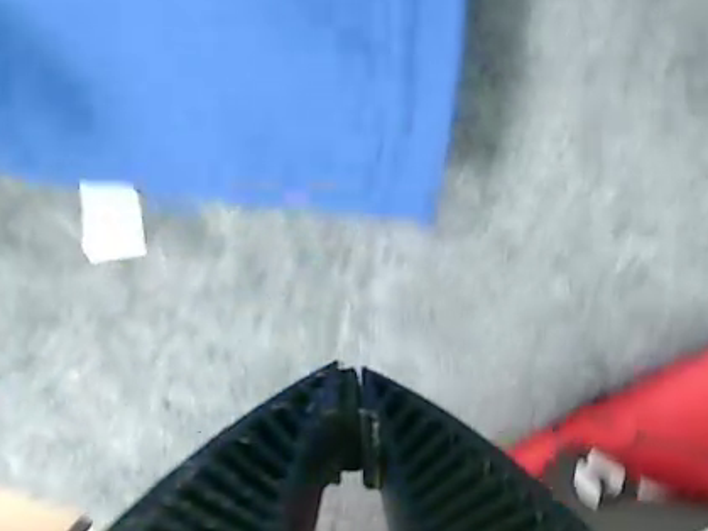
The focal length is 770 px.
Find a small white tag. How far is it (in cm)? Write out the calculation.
Location: (110, 208)
Edges: (81, 223), (142, 221)
Apparent span = sqrt((142 - 81)**2 + (223 - 221)**2) = 61 px
True span ~ 1.6 cm
Distance = focal length * true span / apparent span = 770 * 1.6 / 61 = 20.2 cm
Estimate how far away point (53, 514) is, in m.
0.264
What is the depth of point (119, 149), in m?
0.194
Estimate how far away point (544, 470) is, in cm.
21.4
